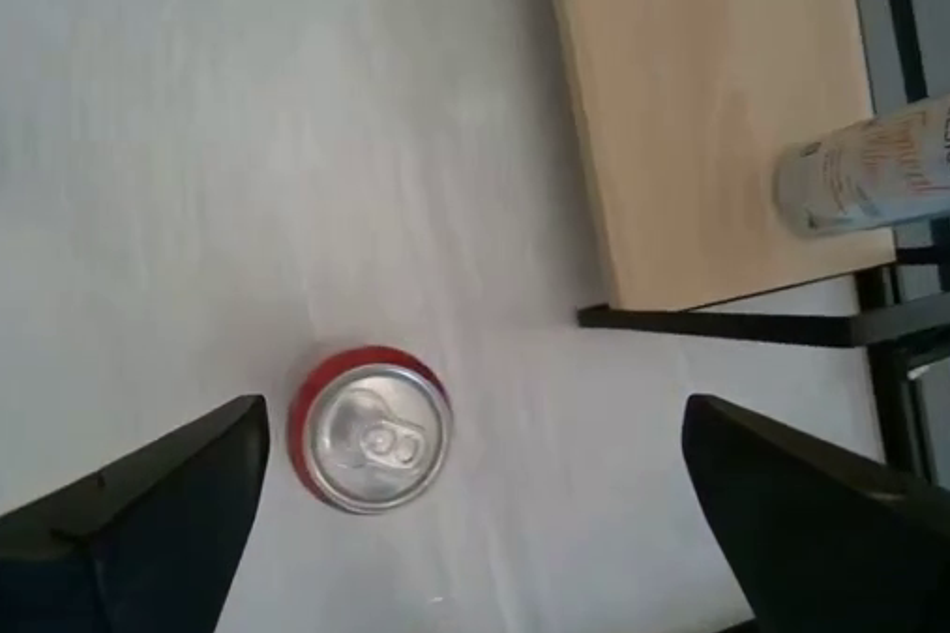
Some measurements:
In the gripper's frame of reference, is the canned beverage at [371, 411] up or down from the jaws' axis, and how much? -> down 52 mm
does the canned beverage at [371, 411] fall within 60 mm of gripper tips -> no
